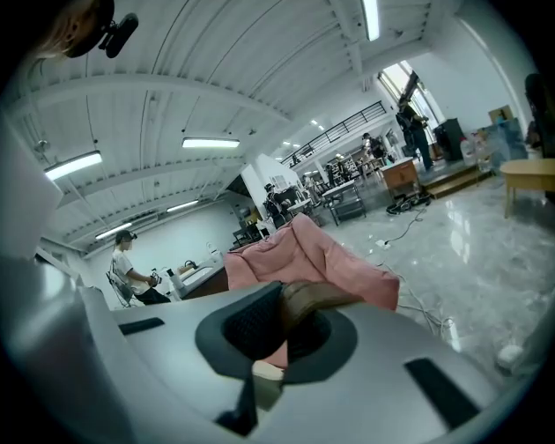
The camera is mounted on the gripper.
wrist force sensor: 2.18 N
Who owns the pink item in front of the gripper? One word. Unknown
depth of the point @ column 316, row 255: Approximately 74 cm
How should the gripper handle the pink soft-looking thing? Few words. Grip gently, avoid snagging it
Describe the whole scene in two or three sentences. A wide fisheye view, tilted, of a large workshop-like room with a white ribbed ceiling, strip lights and a shiny grey floor. A pink, soft-looking item sits just beyond the gripper, and a person in a white top and dark cap sits at the left. More people and equipment are in the background.
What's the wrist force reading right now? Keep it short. 2.18 N
